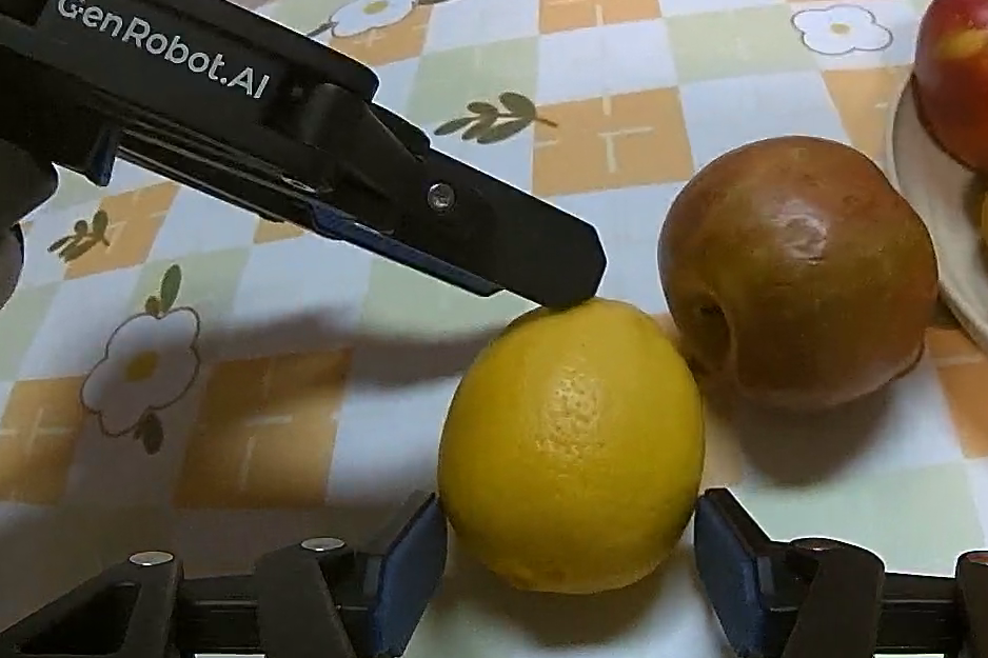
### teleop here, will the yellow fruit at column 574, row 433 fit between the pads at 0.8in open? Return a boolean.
False

